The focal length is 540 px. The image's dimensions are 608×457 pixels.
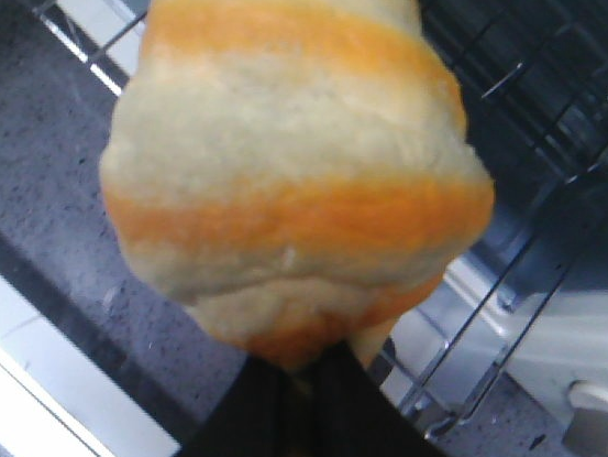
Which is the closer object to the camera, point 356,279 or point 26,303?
point 356,279

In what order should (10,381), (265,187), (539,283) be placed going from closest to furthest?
(265,187) → (10,381) → (539,283)

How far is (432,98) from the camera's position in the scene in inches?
3.73

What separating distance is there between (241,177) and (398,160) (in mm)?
25

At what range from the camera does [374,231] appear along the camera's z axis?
8.5 cm

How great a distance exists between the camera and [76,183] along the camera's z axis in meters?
0.24

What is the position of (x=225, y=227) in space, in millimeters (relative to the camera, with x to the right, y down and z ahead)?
(-12, 0, 84)

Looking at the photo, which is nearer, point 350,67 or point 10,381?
point 350,67

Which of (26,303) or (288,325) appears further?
(26,303)

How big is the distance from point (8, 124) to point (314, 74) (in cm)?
20.1

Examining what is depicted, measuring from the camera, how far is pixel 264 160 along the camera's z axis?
0.270 feet

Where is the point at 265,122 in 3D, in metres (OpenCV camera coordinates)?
(-0.006, -0.016, 0.083)

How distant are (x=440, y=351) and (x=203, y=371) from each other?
0.342 ft

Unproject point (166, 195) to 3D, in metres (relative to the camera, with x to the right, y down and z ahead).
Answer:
(-0.022, -0.005, 0.085)

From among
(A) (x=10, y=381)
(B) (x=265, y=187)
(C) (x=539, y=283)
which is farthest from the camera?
(C) (x=539, y=283)

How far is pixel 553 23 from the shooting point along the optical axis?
277 millimetres

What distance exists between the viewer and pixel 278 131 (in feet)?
0.27

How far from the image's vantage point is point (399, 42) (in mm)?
92

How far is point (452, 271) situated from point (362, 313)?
5.87 inches

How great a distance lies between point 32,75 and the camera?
0.797ft

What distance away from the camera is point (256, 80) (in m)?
0.09

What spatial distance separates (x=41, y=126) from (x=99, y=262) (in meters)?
0.07

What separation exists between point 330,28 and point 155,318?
0.18 metres
